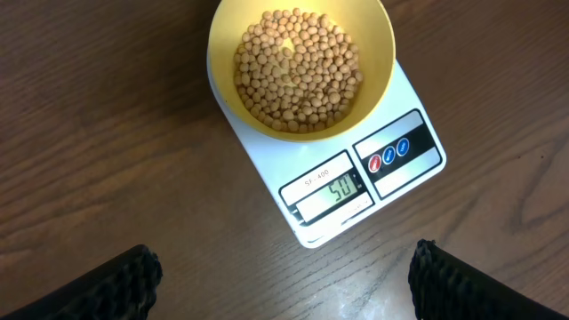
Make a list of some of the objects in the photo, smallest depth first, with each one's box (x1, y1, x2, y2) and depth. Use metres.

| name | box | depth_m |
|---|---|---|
| yellow bowl | [208, 0, 396, 142] | 0.208 |
| white digital kitchen scale | [207, 56, 446, 248] | 0.244 |

